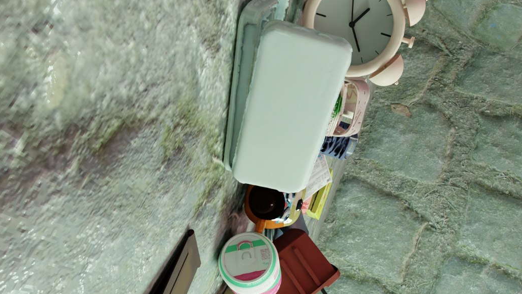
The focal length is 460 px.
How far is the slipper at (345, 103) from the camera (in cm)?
74.8
